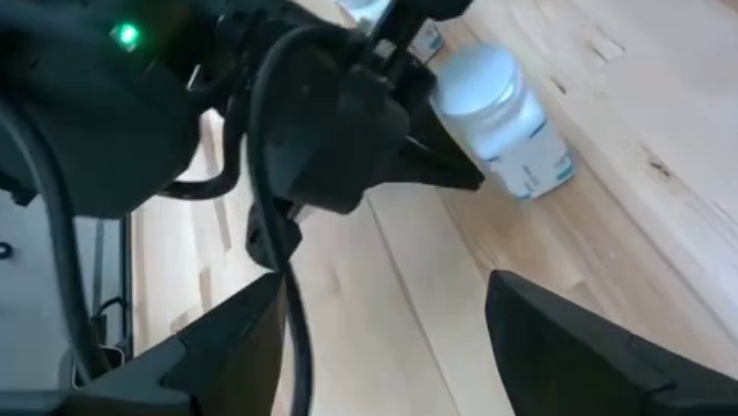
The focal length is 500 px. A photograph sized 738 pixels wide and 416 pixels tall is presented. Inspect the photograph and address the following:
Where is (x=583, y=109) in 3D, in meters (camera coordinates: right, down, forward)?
(0.120, -0.055, 0.286)

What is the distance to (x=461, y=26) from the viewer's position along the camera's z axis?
0.368 m

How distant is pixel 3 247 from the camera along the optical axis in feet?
10.597

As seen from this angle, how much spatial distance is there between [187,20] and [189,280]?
323 mm

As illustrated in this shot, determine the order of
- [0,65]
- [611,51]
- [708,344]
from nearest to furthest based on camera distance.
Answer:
[0,65] < [708,344] < [611,51]

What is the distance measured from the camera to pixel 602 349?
0.232 feet

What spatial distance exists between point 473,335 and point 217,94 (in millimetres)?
183

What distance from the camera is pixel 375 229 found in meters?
0.341

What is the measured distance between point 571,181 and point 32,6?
0.251 meters

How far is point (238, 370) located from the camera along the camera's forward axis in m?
0.072

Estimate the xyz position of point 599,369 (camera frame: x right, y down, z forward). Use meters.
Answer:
(0.031, 0.022, 0.068)

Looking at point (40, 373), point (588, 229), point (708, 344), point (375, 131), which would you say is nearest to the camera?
point (375, 131)

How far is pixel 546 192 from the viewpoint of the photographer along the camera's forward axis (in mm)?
280

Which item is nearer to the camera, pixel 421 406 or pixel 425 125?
pixel 425 125

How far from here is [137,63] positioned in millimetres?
136

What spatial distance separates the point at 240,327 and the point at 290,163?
10.6 centimetres

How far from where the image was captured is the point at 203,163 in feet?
1.657

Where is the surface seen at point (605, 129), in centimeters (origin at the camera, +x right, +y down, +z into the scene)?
(12.7, -4.2, 27.5)

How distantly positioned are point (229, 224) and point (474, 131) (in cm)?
27.6

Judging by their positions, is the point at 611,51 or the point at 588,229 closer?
the point at 588,229

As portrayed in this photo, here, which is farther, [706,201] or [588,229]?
[588,229]

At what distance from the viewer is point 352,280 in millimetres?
335

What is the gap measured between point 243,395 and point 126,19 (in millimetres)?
121
